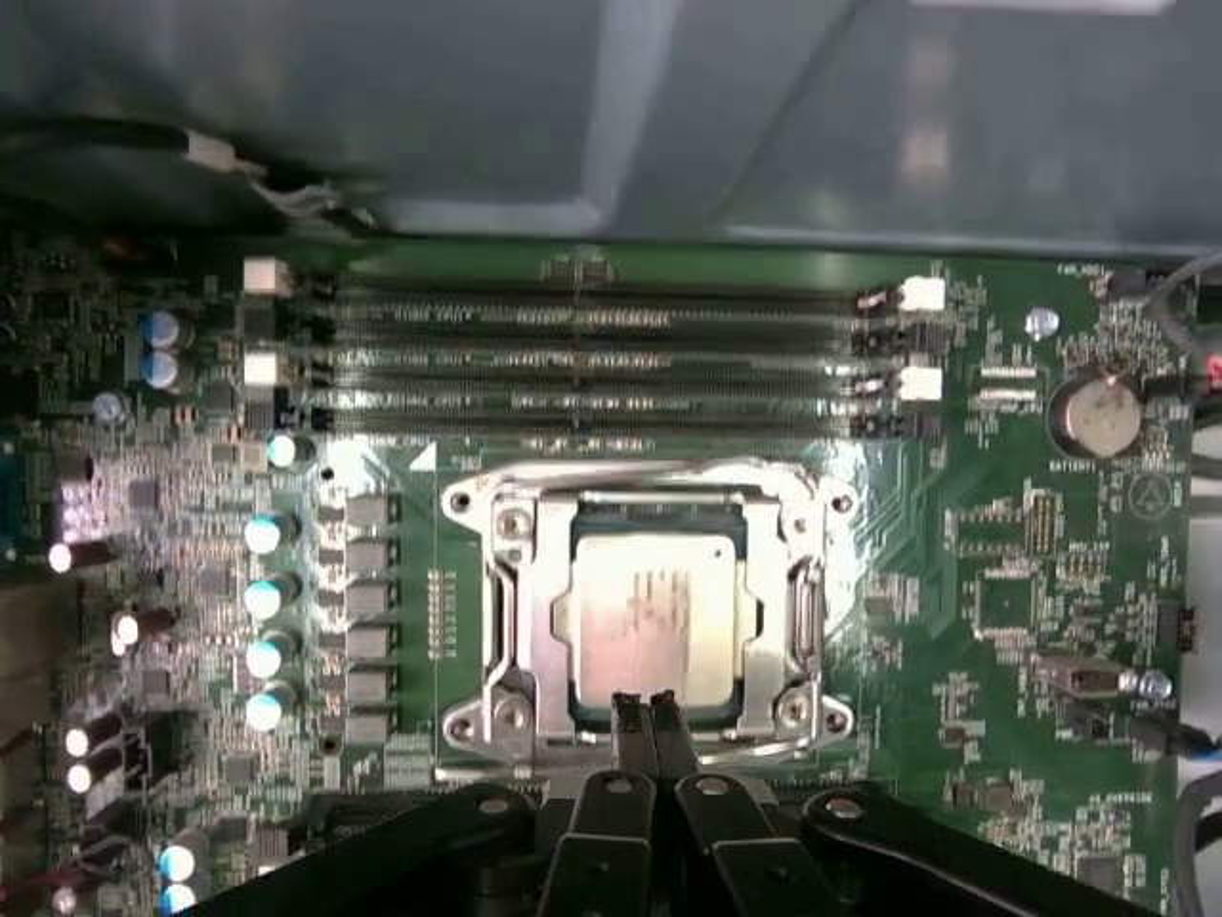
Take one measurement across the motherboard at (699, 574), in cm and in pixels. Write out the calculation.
True size: about 29.0 cm
Endpoints: (41, 574), (1182, 574)
Size in pixels = 1182 - 41 = 1141 px
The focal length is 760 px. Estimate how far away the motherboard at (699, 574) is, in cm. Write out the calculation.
Depth = focal length * true size / size in pixels = 760 * 29.0 / 1141 = 19.3 cm
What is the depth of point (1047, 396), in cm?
19.7
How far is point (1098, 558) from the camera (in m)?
0.20
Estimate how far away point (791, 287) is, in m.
0.19
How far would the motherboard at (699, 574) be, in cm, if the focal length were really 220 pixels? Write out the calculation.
Depth = focal length * true size / size in pixels = 220 * 29.0 / 1141 = 5.6 cm
